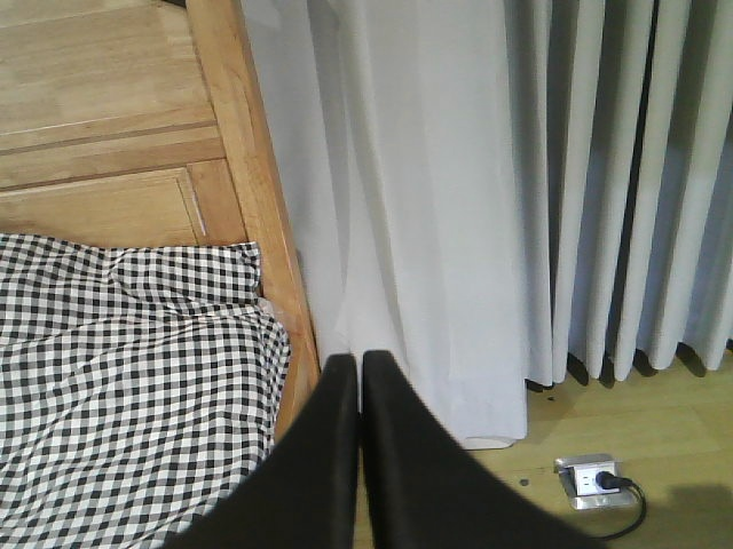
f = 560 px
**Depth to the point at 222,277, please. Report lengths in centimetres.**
That's 91.8 cm.

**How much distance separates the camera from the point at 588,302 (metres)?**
The depth is 1.266 m.

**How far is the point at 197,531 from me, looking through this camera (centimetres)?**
It's 6.1 cm away.

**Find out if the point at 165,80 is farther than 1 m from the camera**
No.

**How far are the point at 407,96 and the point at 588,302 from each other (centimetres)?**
About 66.1 cm, straight-line.

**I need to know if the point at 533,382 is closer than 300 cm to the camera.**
Yes.

